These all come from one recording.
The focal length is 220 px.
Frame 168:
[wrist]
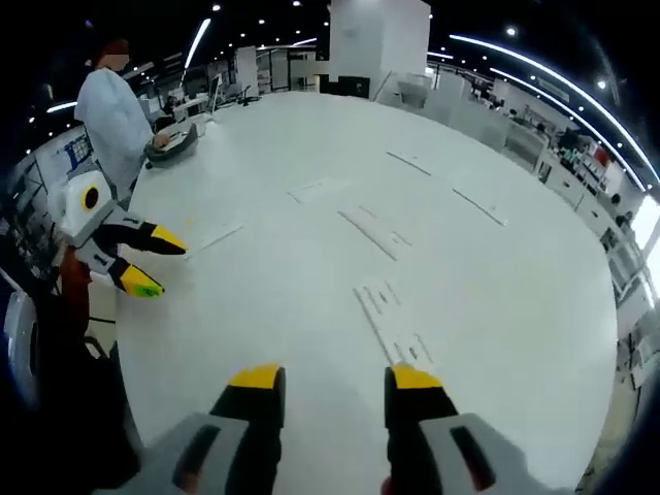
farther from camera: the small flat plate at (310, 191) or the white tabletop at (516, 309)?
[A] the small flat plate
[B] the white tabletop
A
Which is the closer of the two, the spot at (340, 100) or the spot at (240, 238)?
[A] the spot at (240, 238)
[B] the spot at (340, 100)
A
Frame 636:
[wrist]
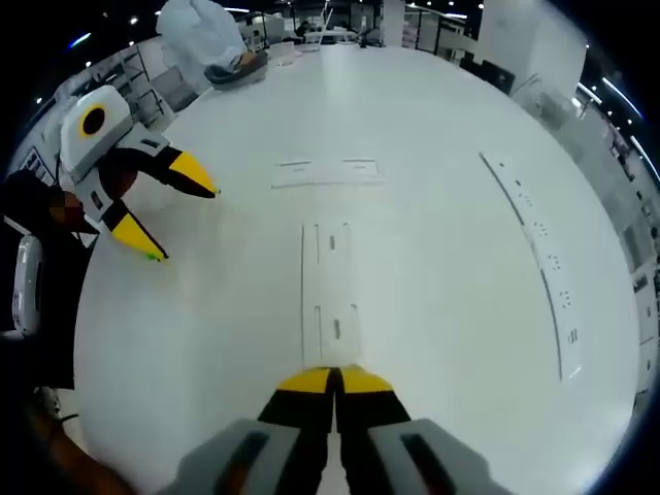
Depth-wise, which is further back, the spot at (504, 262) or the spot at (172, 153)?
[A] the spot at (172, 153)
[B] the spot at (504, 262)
B
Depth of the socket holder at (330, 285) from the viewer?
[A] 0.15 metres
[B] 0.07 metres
A
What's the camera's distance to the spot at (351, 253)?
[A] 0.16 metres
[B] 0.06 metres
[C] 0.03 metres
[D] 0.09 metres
A
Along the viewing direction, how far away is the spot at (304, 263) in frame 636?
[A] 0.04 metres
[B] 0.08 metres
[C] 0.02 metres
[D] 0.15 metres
D
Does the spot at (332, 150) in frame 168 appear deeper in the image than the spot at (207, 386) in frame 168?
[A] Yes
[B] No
A
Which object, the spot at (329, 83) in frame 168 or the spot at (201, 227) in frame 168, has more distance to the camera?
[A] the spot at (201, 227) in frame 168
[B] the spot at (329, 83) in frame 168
B
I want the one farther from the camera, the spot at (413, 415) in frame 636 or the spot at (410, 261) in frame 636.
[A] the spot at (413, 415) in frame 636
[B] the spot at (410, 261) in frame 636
B
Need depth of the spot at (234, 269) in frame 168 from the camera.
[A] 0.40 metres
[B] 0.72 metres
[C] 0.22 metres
C
